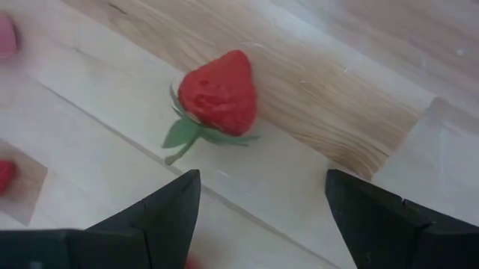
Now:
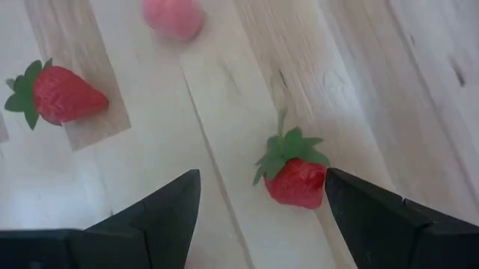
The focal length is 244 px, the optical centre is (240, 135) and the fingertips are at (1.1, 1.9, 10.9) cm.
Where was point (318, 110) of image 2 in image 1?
[186, 15]
